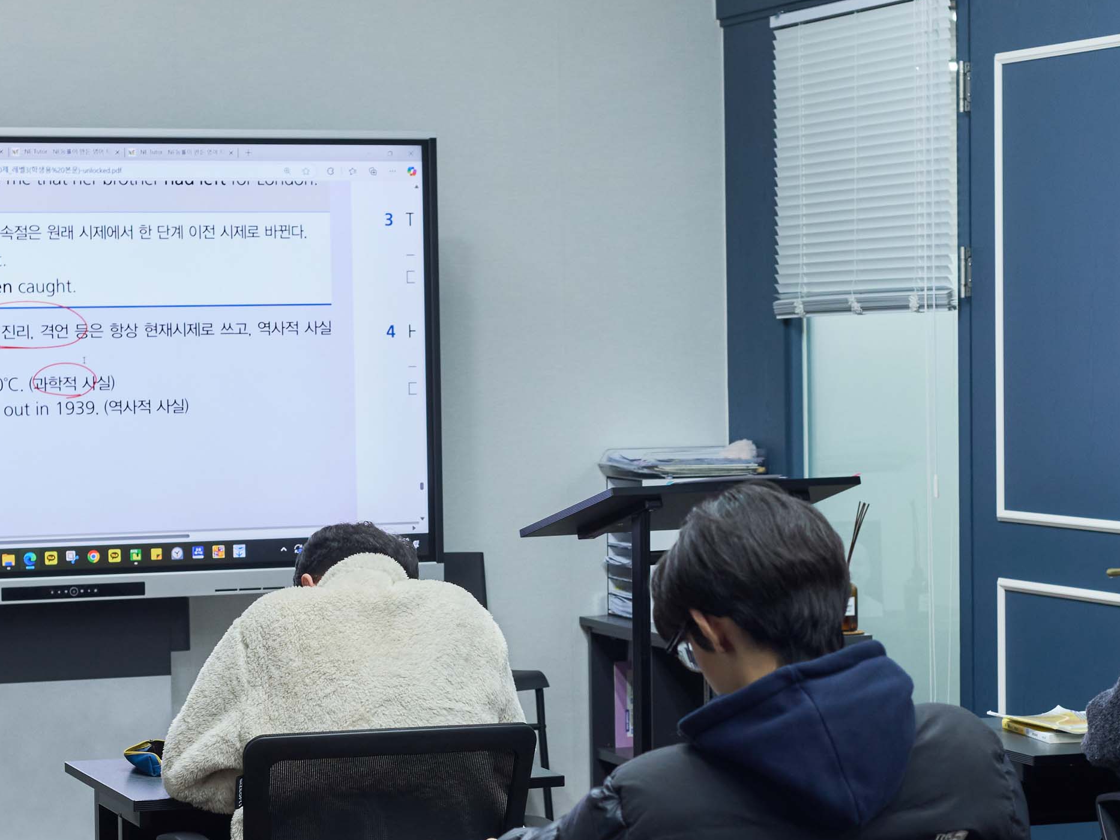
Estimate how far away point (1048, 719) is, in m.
3.934
